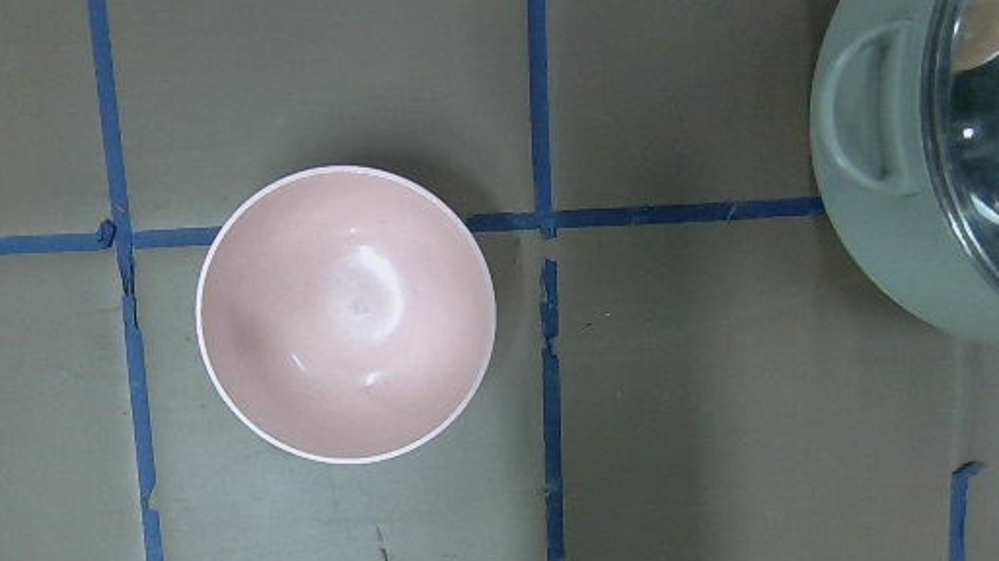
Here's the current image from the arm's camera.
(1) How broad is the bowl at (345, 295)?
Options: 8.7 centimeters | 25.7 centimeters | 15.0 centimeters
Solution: 15.0 centimeters
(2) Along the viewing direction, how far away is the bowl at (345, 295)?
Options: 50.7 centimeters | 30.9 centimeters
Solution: 50.7 centimeters
